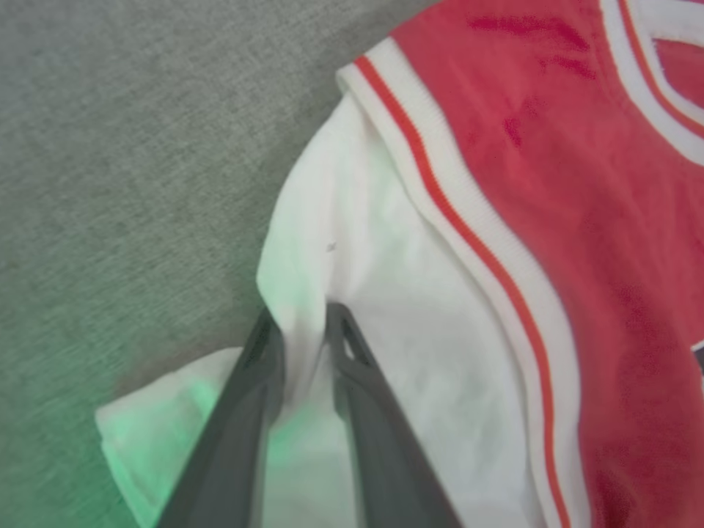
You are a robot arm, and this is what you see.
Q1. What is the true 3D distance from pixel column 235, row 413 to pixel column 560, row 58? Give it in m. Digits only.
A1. 0.137

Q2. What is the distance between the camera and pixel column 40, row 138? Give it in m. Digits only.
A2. 0.077

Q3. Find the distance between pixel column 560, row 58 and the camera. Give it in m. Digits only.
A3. 0.117

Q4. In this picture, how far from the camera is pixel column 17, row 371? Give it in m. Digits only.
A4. 0.079

